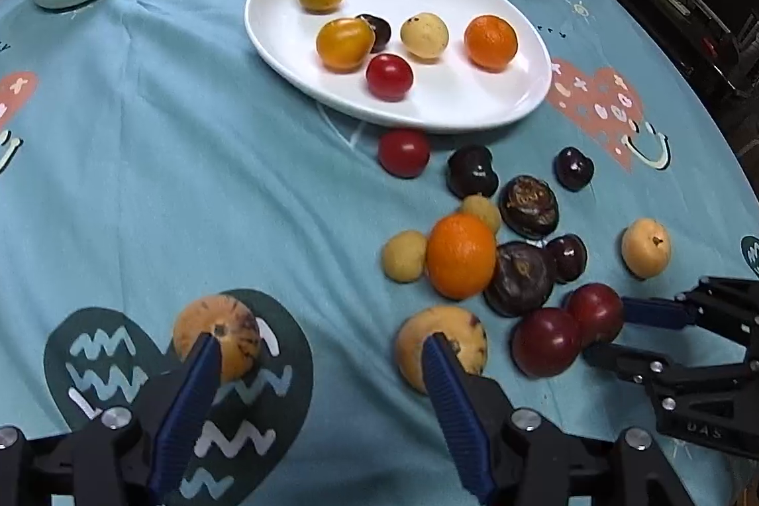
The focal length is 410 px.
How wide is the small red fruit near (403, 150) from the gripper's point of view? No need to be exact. 32 mm.
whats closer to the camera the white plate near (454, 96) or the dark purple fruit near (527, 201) The dark purple fruit.
